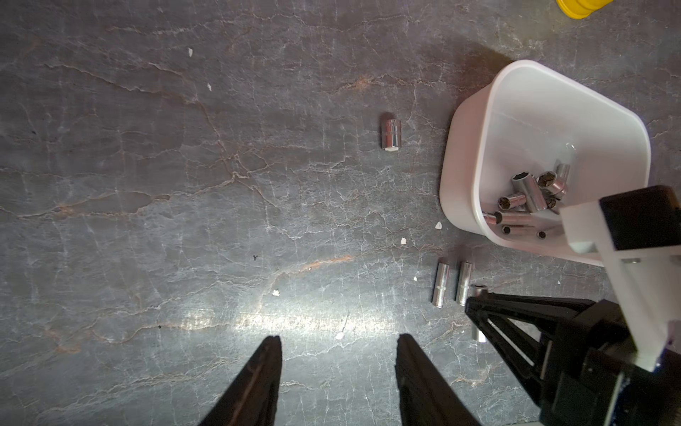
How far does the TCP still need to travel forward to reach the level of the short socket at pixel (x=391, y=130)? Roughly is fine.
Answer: In the gripper's forward direction, the gap from the tips to the short socket at pixel (x=391, y=130) measures 18 cm.
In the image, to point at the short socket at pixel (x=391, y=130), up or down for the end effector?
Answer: In image space, the end effector points at the short socket at pixel (x=391, y=130) after moving up.
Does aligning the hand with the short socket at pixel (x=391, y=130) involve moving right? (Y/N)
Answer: Y.
